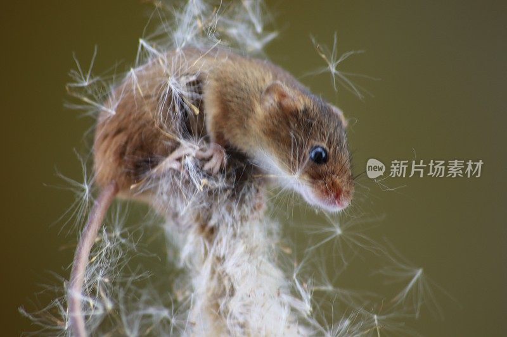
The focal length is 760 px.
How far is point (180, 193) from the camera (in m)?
0.129
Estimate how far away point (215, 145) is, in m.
0.127
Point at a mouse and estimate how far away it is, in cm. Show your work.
Position in the image: (227, 131)
Edge pixels: (95, 161), (341, 110)
Apparent size = sqrt((341 - 95)^2 + (161 - 110)^2) = 251 px
True size ≈ 4.3 cm
Distance = focal length * true size / apparent size = 760 * 4.3 / 251 = 13.0 cm
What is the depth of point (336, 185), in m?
0.126
